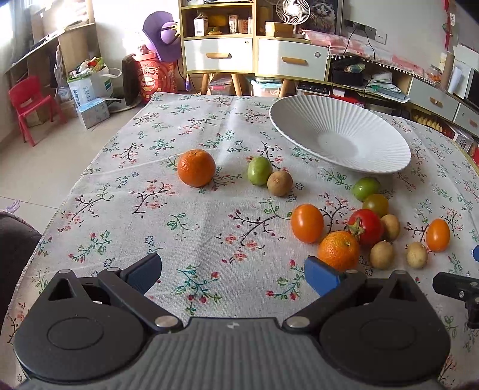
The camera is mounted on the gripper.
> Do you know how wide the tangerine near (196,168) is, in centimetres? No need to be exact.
About 4 centimetres.
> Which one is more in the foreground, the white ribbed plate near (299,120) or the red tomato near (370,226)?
Should be the red tomato.
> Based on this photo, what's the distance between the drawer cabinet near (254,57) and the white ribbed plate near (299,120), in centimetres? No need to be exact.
Roughly 89 centimetres.
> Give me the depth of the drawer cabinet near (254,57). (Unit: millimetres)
Approximately 945 millimetres.
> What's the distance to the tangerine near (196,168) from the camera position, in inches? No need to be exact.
The camera is 9 inches from the tangerine near (196,168).
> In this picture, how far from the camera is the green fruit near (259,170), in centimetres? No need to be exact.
Its depth is about 23 centimetres.
